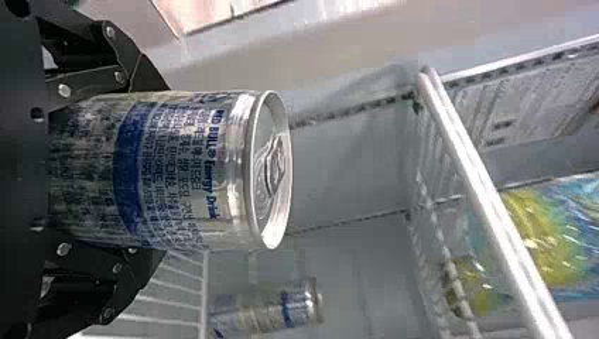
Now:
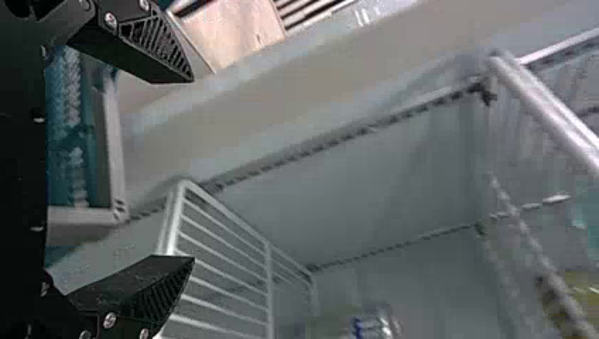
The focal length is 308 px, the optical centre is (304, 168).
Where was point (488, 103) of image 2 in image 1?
[417, 112]
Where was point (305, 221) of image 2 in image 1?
hidden
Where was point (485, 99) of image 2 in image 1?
[415, 107]
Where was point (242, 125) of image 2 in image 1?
hidden
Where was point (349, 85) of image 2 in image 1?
[292, 80]
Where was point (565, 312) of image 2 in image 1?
[454, 292]
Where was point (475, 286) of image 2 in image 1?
[396, 264]
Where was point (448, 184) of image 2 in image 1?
[381, 175]
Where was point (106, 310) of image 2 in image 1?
on the gripper
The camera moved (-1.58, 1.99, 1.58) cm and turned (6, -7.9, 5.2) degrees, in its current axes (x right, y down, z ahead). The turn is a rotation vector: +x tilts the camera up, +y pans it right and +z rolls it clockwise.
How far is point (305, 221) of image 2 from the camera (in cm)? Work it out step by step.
Same point in image 1: hidden, so can't triangulate
Depth by eye ≈ 39.9 cm
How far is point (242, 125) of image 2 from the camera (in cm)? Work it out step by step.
Same point in image 1: hidden, so can't triangulate
Depth by eye ≈ 26.3 cm
